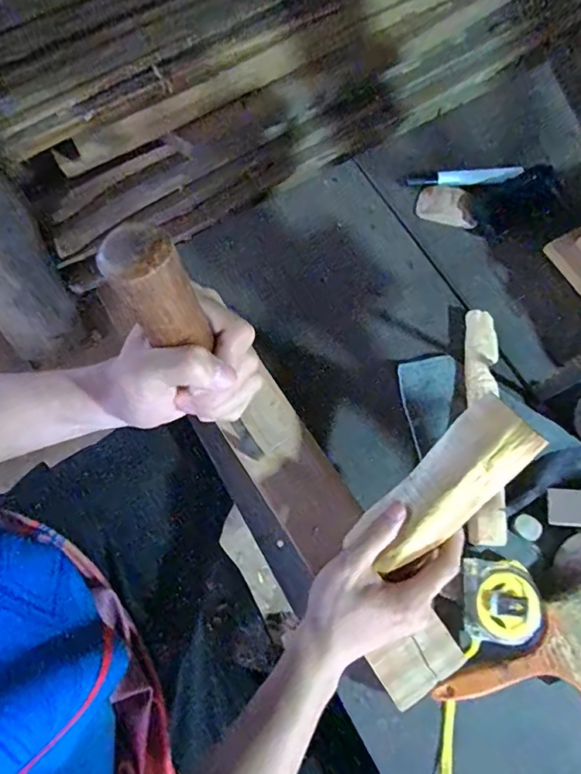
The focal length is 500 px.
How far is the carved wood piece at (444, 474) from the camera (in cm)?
38.3
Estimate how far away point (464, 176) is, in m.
0.58
